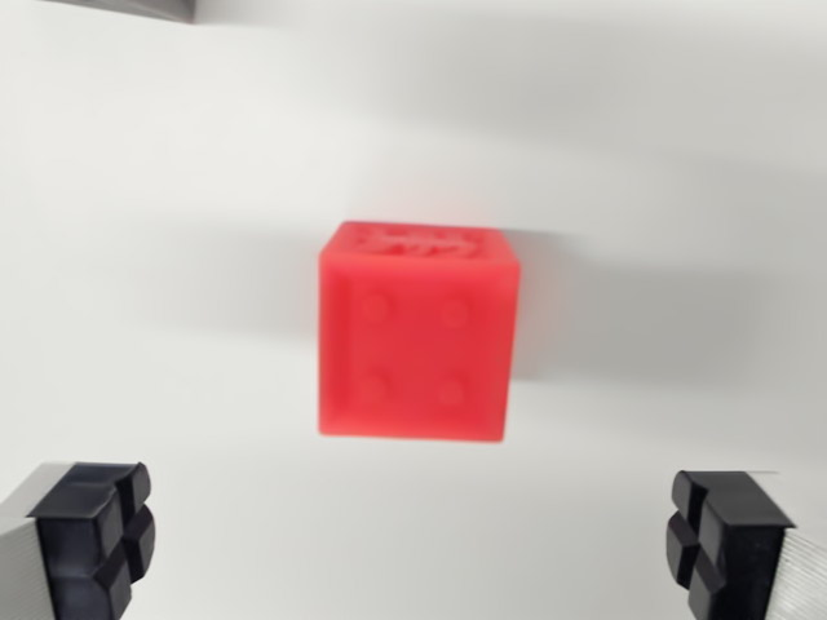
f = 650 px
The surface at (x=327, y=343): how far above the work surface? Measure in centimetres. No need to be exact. It's 5 cm up.
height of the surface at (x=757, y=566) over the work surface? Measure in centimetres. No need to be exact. It's 14 cm up.
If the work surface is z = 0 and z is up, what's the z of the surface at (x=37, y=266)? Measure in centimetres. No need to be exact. Its height is 0 cm.
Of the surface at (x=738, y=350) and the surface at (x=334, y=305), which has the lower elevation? It's the surface at (x=738, y=350).
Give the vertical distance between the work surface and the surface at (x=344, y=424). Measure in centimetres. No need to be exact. It's 5 cm up.
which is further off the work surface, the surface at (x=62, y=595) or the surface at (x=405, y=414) It's the surface at (x=62, y=595).
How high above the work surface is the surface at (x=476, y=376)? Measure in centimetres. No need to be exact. It's 5 cm up.
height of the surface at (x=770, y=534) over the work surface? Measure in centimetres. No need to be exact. Its height is 14 cm.
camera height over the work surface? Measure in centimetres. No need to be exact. The camera is at 22 cm.
